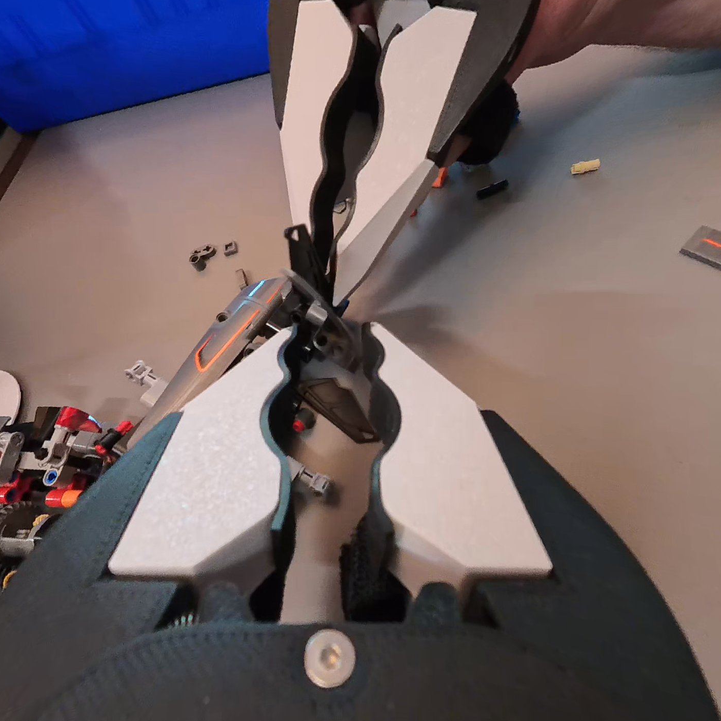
Point (393, 60) sits 13.9 centimetres from the camera.
From the look of it, point (478, 243) is 22.1 centimetres from the camera.
The estimated depth of point (403, 612) from the camera is 15.4 centimetres.
Of point (491, 662) and point (269, 224), the one farther from the camera is point (269, 224).
A string stretched from point (478, 243) to point (393, 60) would measure 10.3 centimetres.
The range from the camera to point (8, 658) is 4.9 centimetres.
The camera sees point (303, 479) at a depth of 17.6 centimetres.
